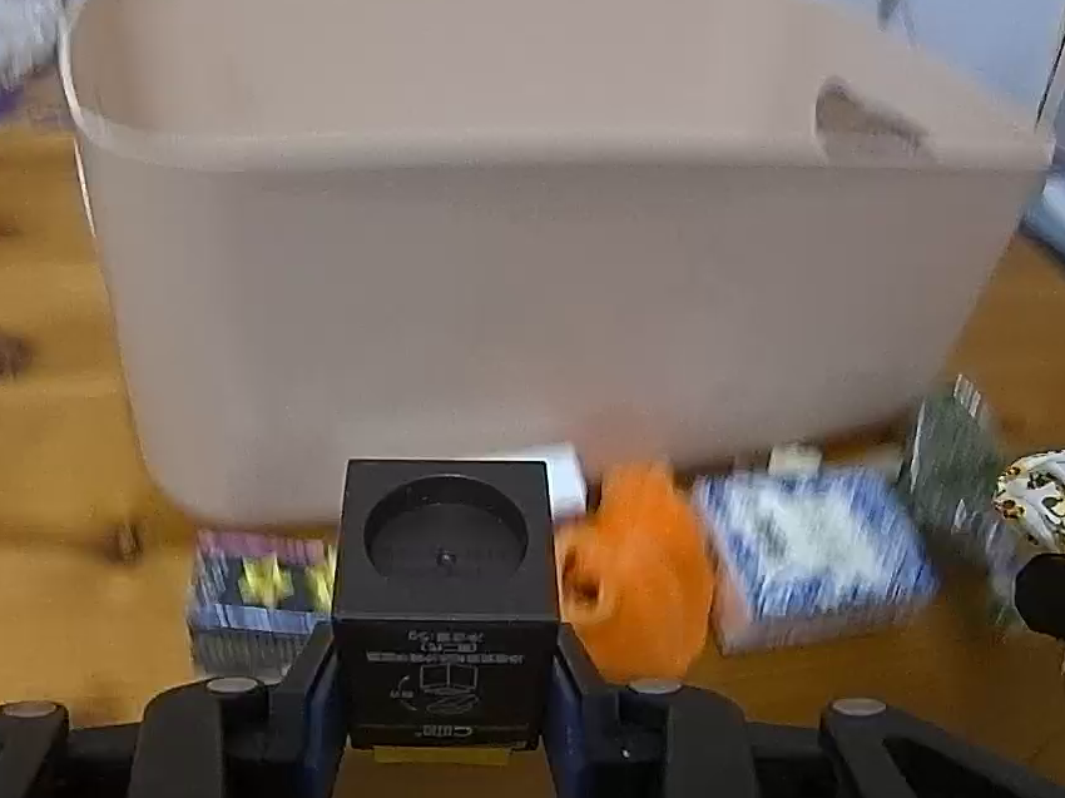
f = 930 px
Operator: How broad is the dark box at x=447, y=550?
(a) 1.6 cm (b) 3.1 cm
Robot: b
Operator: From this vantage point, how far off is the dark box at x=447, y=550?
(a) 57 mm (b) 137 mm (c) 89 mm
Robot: b
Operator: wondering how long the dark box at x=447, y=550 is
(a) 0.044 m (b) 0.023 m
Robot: a
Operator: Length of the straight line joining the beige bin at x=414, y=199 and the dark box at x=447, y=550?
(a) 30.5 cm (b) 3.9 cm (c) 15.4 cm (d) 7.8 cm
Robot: d
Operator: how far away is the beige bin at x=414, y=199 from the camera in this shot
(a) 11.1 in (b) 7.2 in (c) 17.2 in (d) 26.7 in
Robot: b
